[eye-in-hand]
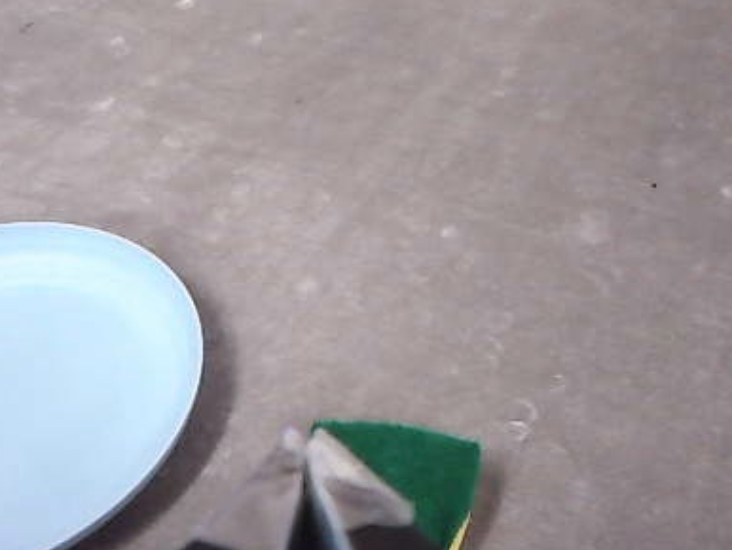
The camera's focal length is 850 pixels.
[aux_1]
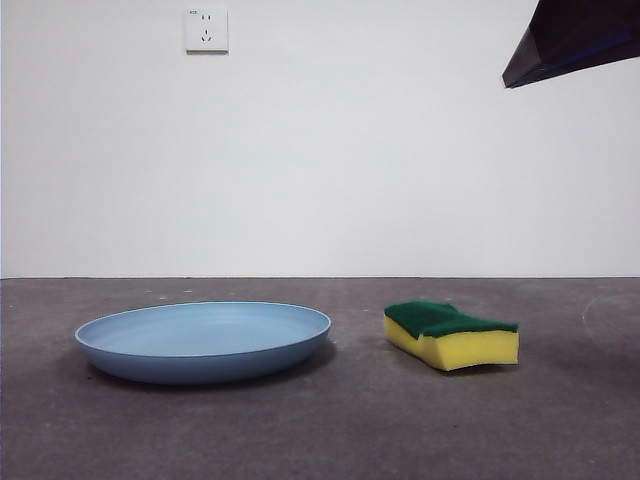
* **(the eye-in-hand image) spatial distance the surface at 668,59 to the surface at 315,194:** 27 cm
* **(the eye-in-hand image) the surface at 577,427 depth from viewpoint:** 38 cm
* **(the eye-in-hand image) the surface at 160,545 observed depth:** 34 cm
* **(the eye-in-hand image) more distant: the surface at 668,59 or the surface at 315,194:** The surface at 668,59
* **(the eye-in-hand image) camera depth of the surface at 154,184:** 51 cm
